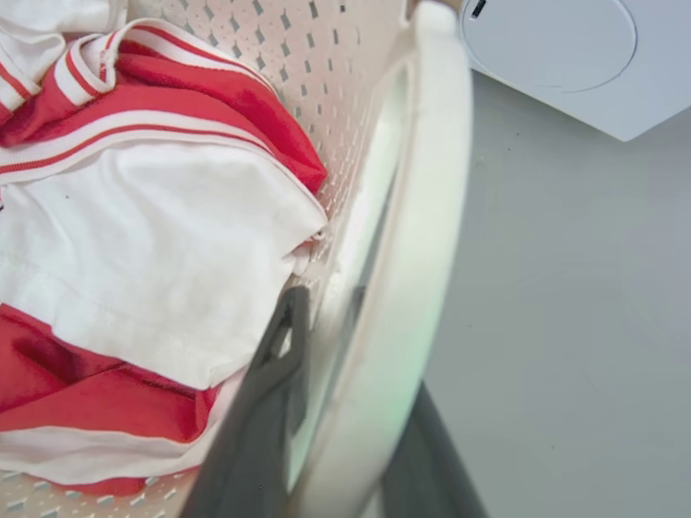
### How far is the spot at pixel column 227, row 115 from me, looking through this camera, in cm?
Depth: 20.4 centimeters.

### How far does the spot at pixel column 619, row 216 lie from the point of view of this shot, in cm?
It's about 26.6 centimeters away.

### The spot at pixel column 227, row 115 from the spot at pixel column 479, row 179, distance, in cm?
Roughly 14.6 centimeters.

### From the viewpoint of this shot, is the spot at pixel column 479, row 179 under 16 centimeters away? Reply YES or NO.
NO

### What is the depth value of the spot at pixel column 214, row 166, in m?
The camera is 0.195 meters from the spot at pixel column 214, row 166.

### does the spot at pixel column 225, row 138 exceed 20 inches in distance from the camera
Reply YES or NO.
NO

